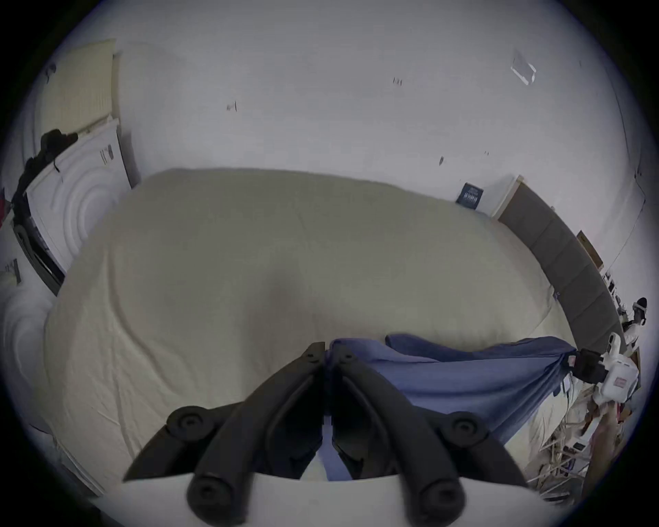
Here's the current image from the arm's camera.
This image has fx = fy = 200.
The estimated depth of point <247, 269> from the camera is 14.9 inches.
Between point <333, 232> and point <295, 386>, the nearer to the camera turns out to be point <295, 386>.
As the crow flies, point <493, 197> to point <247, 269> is 54.4 inches.
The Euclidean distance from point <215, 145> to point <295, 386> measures 37.9 inches.
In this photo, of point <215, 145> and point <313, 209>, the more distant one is point <215, 145>.
